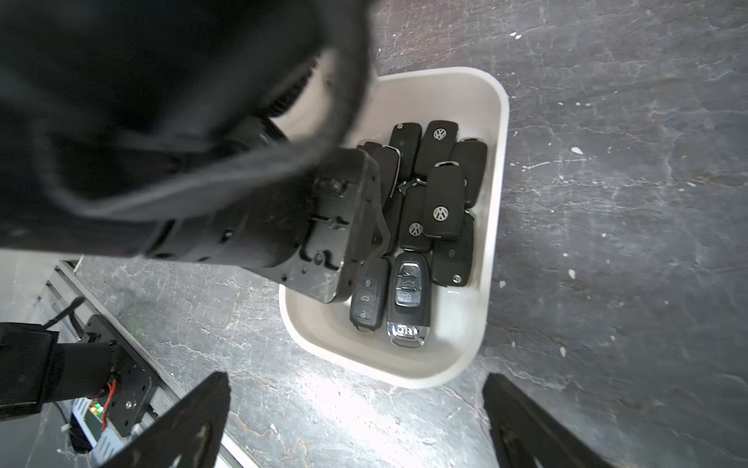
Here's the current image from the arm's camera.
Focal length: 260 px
### How long is the black VW car key at [445, 187] in actual size? No need to be exact.
around 7 centimeters

### Give me the width of the black VW car key at [445, 187], please. No need to be exact.
around 3 centimeters

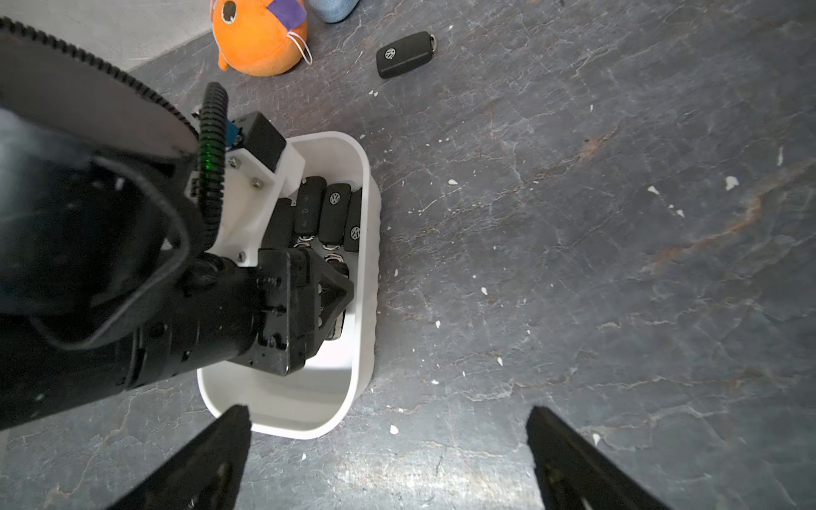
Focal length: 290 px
### How long is the black car key at [409, 52] in actual size? No need to be exact.
around 7 centimeters

